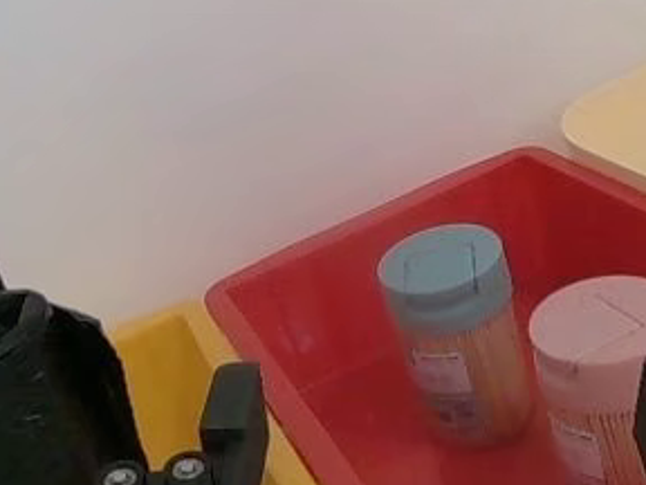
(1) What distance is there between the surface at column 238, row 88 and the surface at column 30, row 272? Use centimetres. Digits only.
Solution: 12.9
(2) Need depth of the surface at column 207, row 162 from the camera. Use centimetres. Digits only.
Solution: 44.2
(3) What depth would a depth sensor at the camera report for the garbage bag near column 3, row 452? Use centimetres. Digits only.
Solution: 19.9
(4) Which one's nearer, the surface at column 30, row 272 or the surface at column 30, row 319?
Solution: surface at column 30, row 319
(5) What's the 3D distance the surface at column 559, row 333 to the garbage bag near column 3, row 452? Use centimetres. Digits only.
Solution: 16.2
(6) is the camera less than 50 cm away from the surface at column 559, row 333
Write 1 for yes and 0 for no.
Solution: 1
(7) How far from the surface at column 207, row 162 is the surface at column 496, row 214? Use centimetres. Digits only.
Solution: 14.3
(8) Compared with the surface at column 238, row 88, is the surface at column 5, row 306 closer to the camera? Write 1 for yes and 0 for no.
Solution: 1
